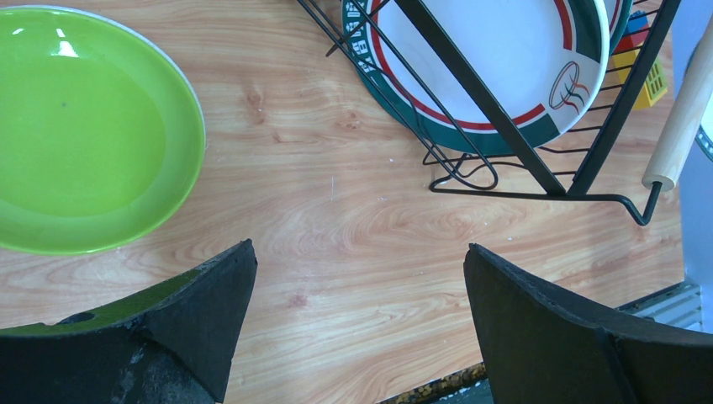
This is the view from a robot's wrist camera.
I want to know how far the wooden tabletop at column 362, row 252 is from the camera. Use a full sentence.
Along the camera's viewing axis, the wooden tabletop at column 362, row 252 is 348 mm out.
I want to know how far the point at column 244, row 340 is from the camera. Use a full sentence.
Along the camera's viewing axis, the point at column 244, row 340 is 294 mm out.
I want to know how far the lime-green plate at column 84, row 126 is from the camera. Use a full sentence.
Along the camera's viewing axis, the lime-green plate at column 84, row 126 is 238 mm out.
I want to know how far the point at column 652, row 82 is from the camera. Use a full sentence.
Along the camera's viewing axis, the point at column 652, row 82 is 566 mm out.
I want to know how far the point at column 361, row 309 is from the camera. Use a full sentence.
Along the camera's viewing axis, the point at column 361, row 309 is 346 mm out.
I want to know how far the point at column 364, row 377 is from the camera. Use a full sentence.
Along the camera's viewing axis, the point at column 364, row 377 is 347 mm out.
